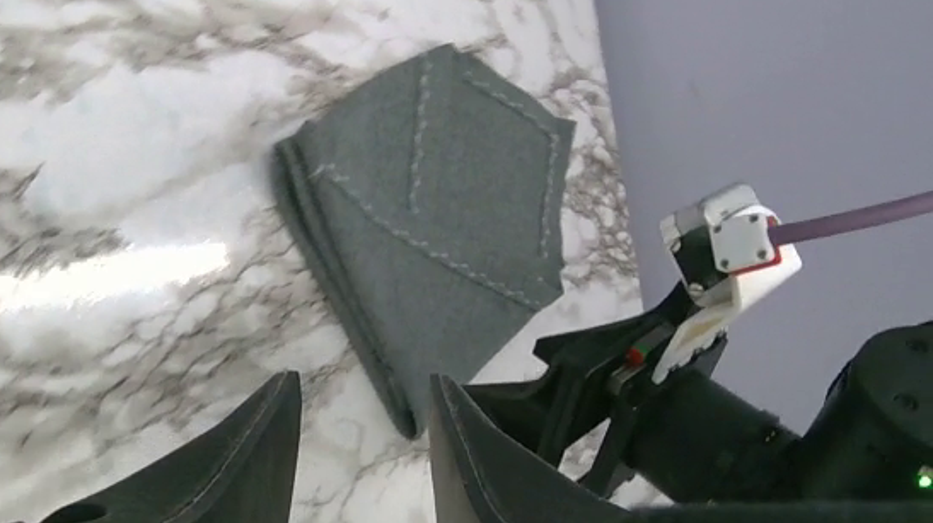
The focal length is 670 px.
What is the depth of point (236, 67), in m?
0.421
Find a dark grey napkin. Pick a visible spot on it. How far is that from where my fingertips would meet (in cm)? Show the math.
Where the fingertips would meet: pixel (363, 390), depth ≈ 14.9 cm
Dark grey napkin: pixel (418, 195), depth ≈ 51.2 cm
Ahead = object depth - fingertip depth = 51.2 - 14.9 = 36.3 cm
Right of the fingertips ≈ 2.7 cm
Down from the fingertips ≈ -10.4 cm
Total distance = sqrt(ahead^2 + right^2 + down^2) = sqrt(36.3^2 + 2.7^2 + (-10.4)^2) = 37.9 cm
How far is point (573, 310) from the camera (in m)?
0.652
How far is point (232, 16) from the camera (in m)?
0.422
